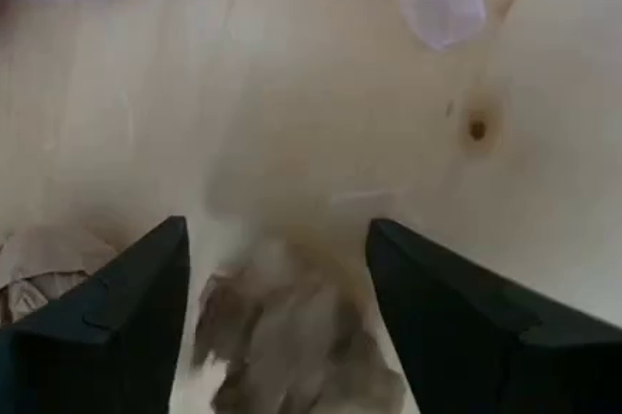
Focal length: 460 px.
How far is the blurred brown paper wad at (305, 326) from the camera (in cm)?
12.4
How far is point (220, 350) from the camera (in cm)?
12.4
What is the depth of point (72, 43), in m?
0.110
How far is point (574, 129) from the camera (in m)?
0.088
